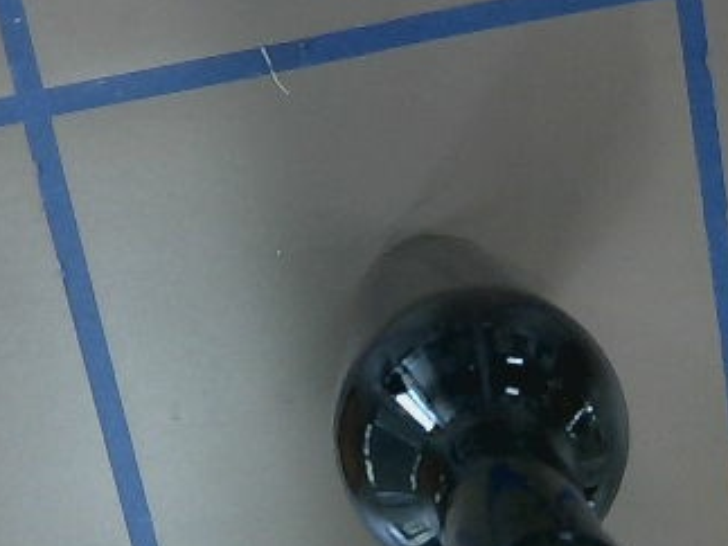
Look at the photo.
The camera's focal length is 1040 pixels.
1. Estimate the real-world distance between pixel <465, 328> and pixel <512, 34>.
0.179 metres
2. If I'm looking through this camera, how far away is pixel <136, 404>?
0.405 metres
3. Please report the distance between the lens and pixel <143, 483>.
0.409 metres
4. What is the true 3D distance from pixel <136, 404> to pixel <316, 104>?
0.133 metres
